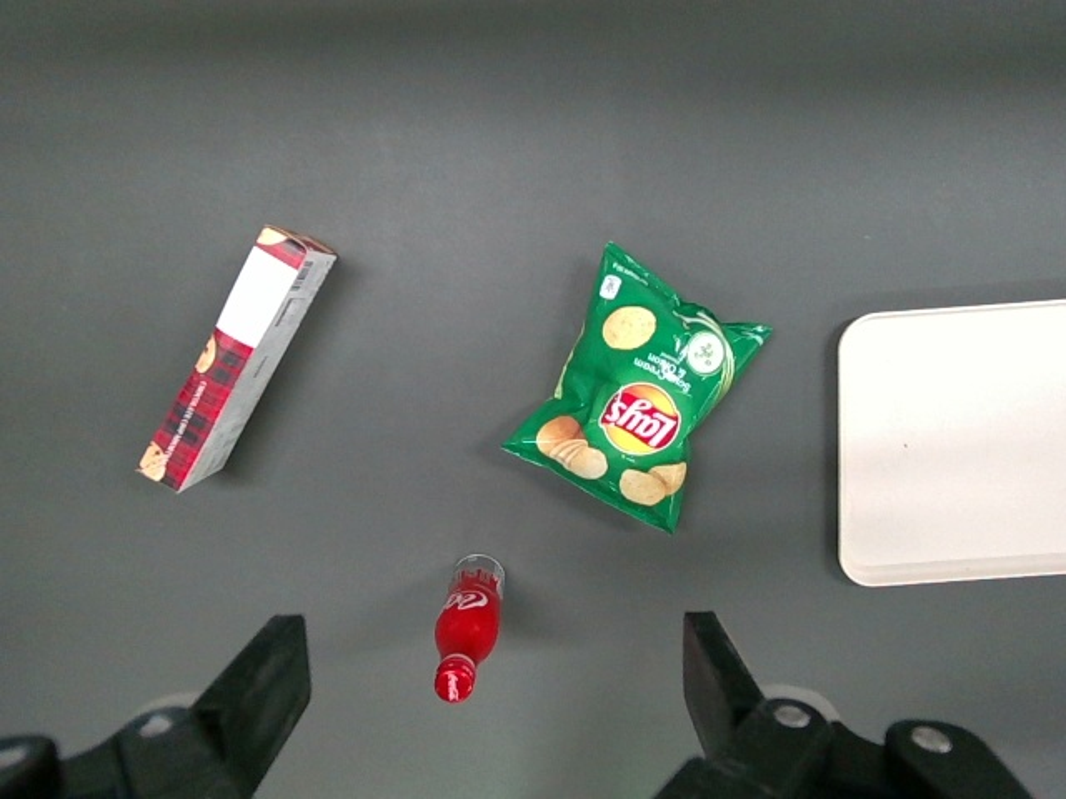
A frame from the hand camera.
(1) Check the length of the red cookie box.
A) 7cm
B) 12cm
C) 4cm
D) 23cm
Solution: D) 23cm
